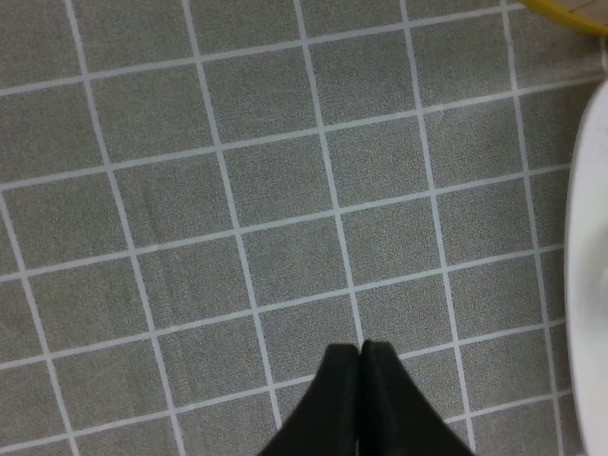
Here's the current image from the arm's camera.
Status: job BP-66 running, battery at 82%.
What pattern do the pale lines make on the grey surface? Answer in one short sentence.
The pale lines form a grid of squares.
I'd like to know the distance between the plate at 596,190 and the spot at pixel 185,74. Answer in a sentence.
The direct distance between the plate at 596,190 and the spot at pixel 185,74 works out to 20.3 cm.
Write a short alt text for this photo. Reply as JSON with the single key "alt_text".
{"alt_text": "A black gripper over a grey surface with a grid of pale lines, with a white object and a yellow curved edge partly in view on the right."}
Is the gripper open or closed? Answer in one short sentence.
The gripper looks closed, with its black tips close together.
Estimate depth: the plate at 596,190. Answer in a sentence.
In this image, the depth of the plate at 596,190 is roughly 27.4 cm.
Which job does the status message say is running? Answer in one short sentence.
The job running is BP-66.
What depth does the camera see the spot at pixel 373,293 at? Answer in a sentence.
The range from the camera to the spot at pixel 373,293 is 28.2 cm.
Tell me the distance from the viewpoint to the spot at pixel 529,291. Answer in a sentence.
The picture puts the spot at pixel 529,291 at a depth of 28.8 cm.
